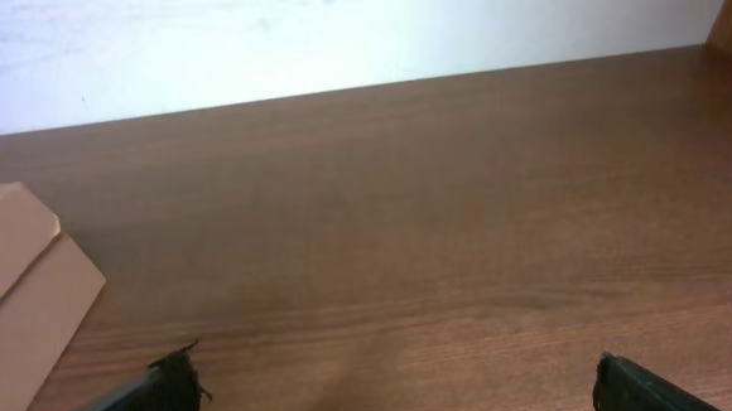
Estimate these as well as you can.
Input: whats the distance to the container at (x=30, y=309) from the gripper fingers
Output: 28.9 cm
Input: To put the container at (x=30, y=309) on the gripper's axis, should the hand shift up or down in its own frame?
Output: down
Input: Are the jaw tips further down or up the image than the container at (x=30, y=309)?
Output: down
